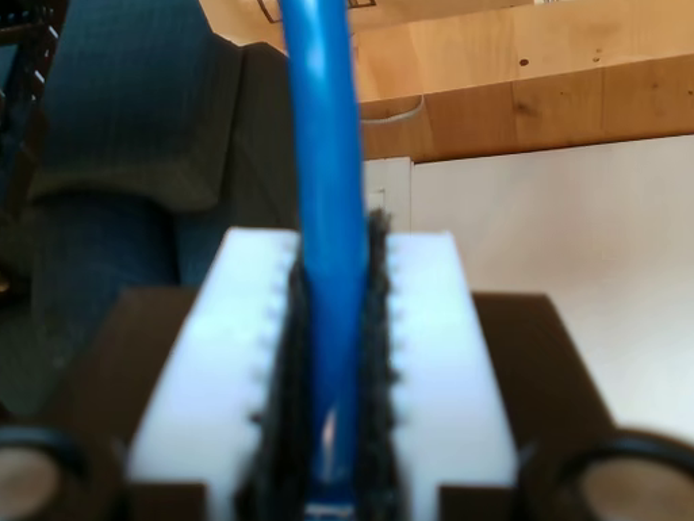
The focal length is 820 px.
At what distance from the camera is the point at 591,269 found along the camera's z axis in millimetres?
2072

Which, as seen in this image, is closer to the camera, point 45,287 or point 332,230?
point 332,230

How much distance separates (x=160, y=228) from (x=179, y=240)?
0.04 m

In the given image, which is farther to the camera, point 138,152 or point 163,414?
point 138,152

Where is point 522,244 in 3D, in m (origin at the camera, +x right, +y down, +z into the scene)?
(0.462, -0.043, 2.161)

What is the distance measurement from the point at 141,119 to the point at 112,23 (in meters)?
0.20

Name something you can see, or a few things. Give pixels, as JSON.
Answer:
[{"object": "cable", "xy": [326, 205]}]

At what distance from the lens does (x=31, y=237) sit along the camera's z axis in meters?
1.21

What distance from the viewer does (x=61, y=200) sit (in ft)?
3.96

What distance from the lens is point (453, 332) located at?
0.09 meters

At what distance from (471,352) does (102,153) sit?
1.14m

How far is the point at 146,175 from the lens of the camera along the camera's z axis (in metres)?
1.16

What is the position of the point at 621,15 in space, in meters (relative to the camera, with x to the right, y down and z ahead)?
(0.230, -0.206, 0.693)

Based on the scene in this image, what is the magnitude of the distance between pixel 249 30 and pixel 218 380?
544 millimetres

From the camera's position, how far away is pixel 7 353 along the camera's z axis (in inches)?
65.02

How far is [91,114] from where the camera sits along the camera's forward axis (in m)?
1.19

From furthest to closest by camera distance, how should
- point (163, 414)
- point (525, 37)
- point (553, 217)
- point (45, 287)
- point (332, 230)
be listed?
point (553, 217), point (45, 287), point (525, 37), point (332, 230), point (163, 414)

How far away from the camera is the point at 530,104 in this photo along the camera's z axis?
7.277ft
